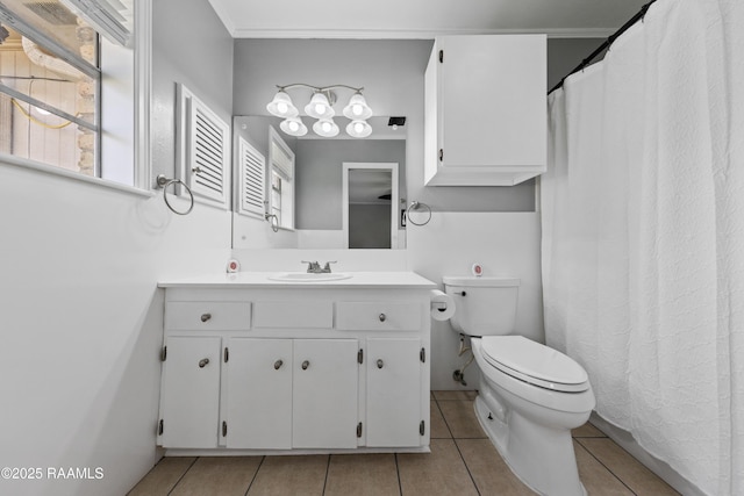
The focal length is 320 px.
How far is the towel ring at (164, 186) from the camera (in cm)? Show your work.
Edge pixels: (163, 175), (185, 215)
Real size ≈ 20.5 cm
Size in the image = √((185 - 163)² + (215 - 175)²) = 46 px
Depth = focal length × real size / size in the image = 320 × 20.5 / 46 = 142.6 cm
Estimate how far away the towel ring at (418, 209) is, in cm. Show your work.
Edge pixels: (405, 213), (432, 213)
Real size ≈ 17.7 cm
Size in the image = 432 - 405 = 27 px
Depth = focal length × real size / size in the image = 320 × 17.7 / 27 = 209.8 cm
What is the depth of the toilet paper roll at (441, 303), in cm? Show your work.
Edge pixels: (440, 289), (440, 321)
Real size ≈ 15.0 cm
Size in the image = 321 - 289 = 32 px
Depth = focal length × real size / size in the image = 320 × 15.0 / 32 = 150.0 cm
